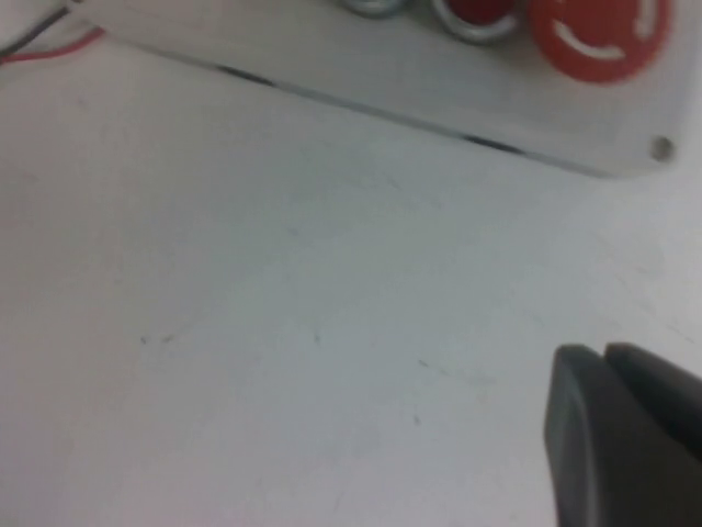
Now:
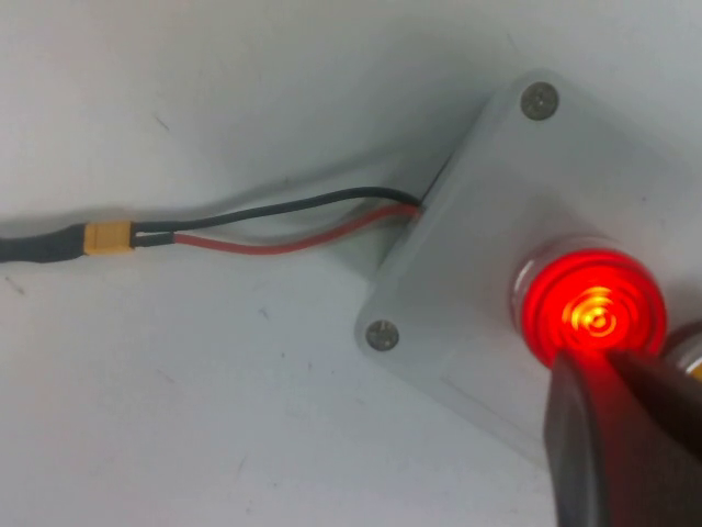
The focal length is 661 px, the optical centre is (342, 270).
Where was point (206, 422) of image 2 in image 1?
[63, 202]
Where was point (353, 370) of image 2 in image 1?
[154, 123]
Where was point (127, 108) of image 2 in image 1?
out of view
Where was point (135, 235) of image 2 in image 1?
out of view
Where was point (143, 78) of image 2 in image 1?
out of view
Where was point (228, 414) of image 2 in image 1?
[77, 190]
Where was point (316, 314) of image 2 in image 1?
[116, 89]
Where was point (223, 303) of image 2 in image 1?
[49, 104]
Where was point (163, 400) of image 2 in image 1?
[28, 196]
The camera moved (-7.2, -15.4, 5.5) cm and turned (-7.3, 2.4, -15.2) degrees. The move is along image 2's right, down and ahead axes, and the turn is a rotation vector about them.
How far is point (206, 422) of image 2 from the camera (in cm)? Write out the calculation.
Same point in image 1: (63, 202)
Lens distortion: small
With the camera's turn undone = (63, 202) rotated by (7.3, -2.4, 15.2) degrees = (62, 35)
Parallax in y = 35 - 422 = -387 px
Pixels from centre = 35 - 270 = -235 px
Depth = (focal length * move down - pixels from centre * move ahead) / parallax = (661 * (-15.4) - (-235) * 5.5) / (-387) = (-10179.4 - (-1292.5)) / (-387) = -8886.9 / (-387) = 23.0 cm
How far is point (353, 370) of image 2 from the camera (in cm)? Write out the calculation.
Same point in image 1: (154, 123)
Lens distortion: small
With the camera's turn undone = (154, 123) rotated by (7.3, -2.4, 15.2) degrees = (175, -21)
Parallax in y = -21 - 370 = -391 px
Pixels from centre = -21 - 270 = -291 px
Depth = (focal length * move down - pixels from centre * move ahead) / parallax = (661 * (-15.4) - (-291) * 5.5) / (-391) = (-10179.4 - (-1600.5)) / (-391) = -8578.9 / (-391) = 21.9 cm
